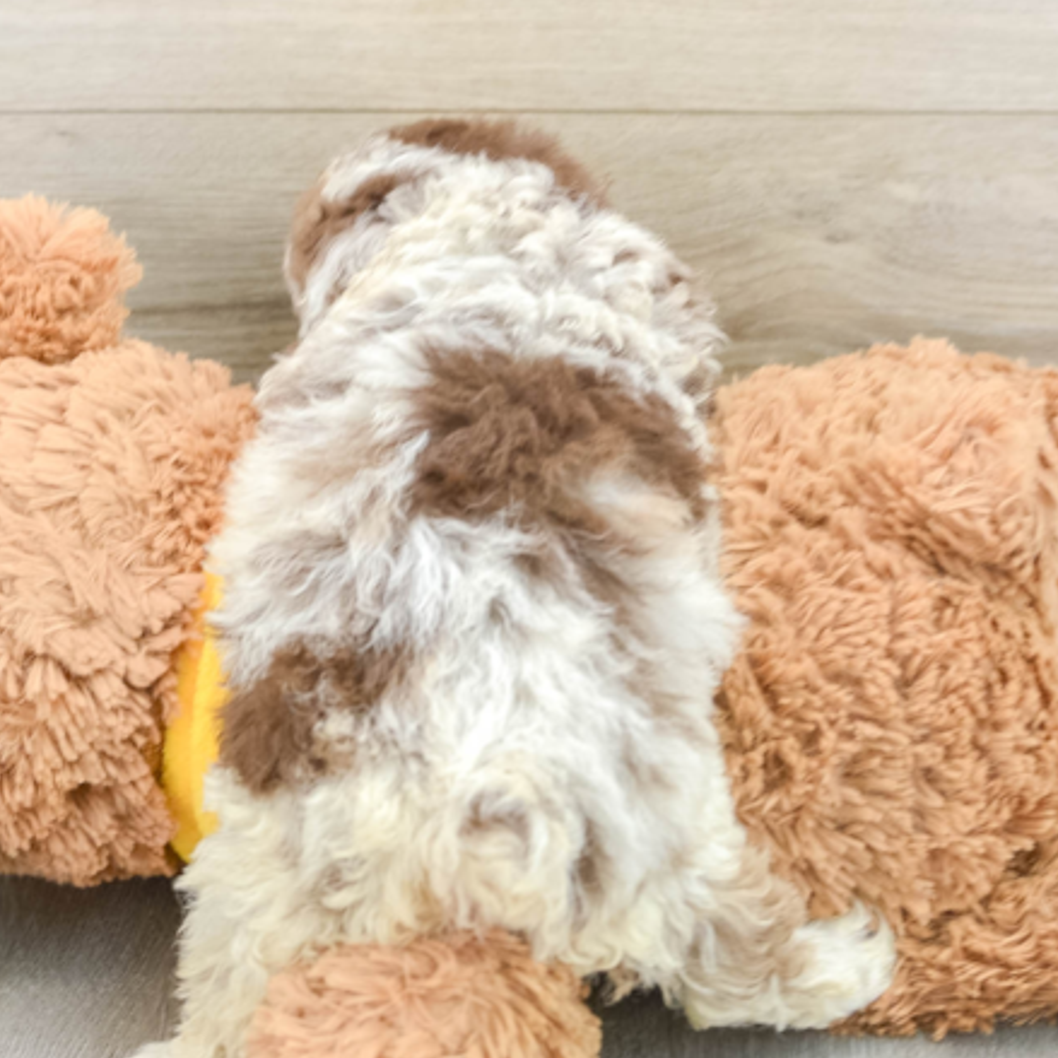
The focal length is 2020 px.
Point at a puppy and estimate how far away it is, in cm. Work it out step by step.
Position in the image: (480, 620)
Opposite edges: (473, 121), (480, 924)
Size in pixels = √((480 - 473)² + (924 - 121)²) = 803 px
Real size ≈ 24.1 cm
Depth = focal length · real size / size in pixels = 2020 · 24.1 / 803 = 60.6 cm
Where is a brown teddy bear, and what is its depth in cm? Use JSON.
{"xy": [839, 716], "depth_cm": 67.2}
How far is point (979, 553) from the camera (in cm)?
67.7
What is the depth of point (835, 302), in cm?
81.7
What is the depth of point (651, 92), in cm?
78.5
